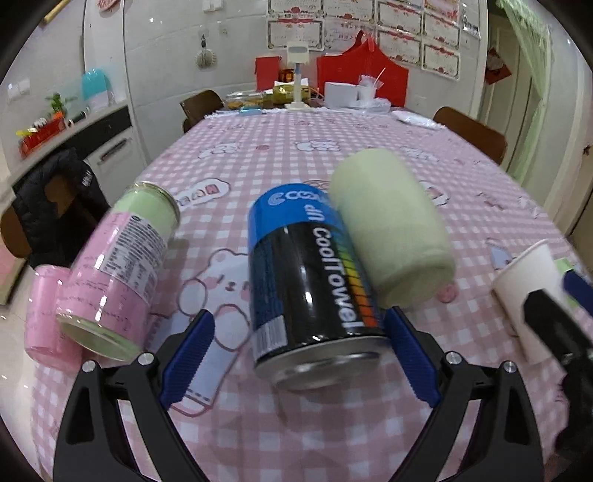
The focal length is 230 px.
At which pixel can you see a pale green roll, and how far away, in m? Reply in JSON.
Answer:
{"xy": [389, 230], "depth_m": 0.121}

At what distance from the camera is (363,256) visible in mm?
133

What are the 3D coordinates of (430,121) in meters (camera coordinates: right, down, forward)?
(0.421, -0.402, 0.555)

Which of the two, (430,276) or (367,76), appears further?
(367,76)

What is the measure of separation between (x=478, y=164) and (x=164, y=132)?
146.5 cm

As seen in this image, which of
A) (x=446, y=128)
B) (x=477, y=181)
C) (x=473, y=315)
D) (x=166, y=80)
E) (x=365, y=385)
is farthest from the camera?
(x=166, y=80)

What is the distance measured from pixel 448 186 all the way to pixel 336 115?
0.40m

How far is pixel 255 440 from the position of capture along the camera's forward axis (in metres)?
0.09

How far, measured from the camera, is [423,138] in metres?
0.47

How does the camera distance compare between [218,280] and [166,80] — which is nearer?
[218,280]

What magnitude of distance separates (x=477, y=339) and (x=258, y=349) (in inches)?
6.48

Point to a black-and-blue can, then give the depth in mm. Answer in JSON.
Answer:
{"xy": [311, 281], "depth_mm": 92}

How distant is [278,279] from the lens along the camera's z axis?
0.10m

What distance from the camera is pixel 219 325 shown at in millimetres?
144

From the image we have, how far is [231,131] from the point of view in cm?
44.6

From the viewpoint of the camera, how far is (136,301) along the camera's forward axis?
10.9cm

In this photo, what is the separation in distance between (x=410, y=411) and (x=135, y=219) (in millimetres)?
220

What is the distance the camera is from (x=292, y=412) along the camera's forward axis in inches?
4.12

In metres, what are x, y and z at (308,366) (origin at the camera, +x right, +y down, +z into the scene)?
(0.004, 0.043, 0.075)

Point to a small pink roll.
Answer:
(40, 311)

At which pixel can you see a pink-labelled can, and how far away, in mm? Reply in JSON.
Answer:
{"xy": [118, 267], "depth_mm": 104}
